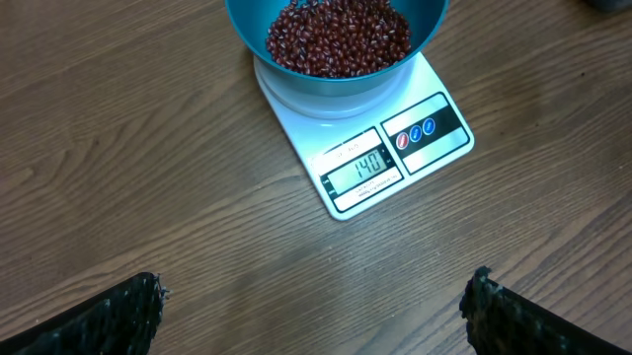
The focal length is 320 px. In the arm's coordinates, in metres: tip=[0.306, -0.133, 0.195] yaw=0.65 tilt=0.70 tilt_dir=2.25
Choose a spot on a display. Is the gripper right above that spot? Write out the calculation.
Display: pixel (365, 167)
Spot straight below the gripper: (321, 268)
Error right in the picture ≈ 0.041 m
Error up in the picture ≈ 0.090 m
Picture right, in the arm's axes = (cos(yaw), sin(yaw)) = (cos(0.65), sin(0.65)) = (0.796, 0.605)
Picture up, in the arm's axes = (-sin(yaw), cos(yaw)) = (-0.605, 0.796)
Move = error right × picture right + error up × picture up = 0.041 × (0.796, 0.605) + 0.090 × (-0.605, 0.796) = (-0.022, 0.096) m
New position = tip + move = (0.306, -0.133) + (-0.022, 0.096) = (0.284, -0.037) m
Length of the move = √((-0.022)² + 0.096²) = 0.098 m
Lined up (within 0.02 m)? 0.098 ≥ 0.02, so no
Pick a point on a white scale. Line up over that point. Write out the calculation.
White scale: pixel (376, 137)
Spot straight below the gripper: (321, 268)
Error right in the picture ≈ 0.051 m
Error up in the picture ≈ 0.117 m
Picture right, in the arm's axes = (cos(yaw), sin(yaw)) = (cos(0.65), sin(0.65)) = (0.796, 0.605)
Picture up, in the arm's axes = (-sin(yaw), cos(yaw)) = (-0.605, 0.796)
Move = error right × picture right + error up × picture up = 0.051 × (0.796, 0.605) + 0.117 × (-0.605, 0.796) = (-0.030, 0.124) m
New position = tip + move = (0.306, -0.133) + (-0.030, 0.124) = (0.276, -0.009) m
Length of the move = √((-0.030)² + 0.124²) = 0.128 m
Lined up before moving (within 0.02 m)? 0.128 ≥ 0.02, so no
